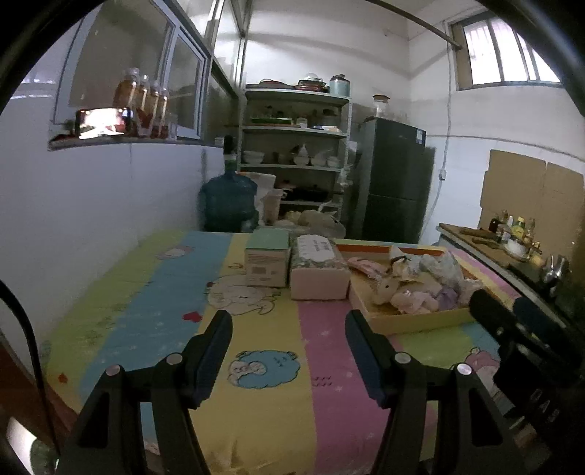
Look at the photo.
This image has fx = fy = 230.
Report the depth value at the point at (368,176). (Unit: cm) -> around 184 cm
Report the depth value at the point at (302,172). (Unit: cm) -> around 210 cm
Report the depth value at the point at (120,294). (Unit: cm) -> around 29 cm
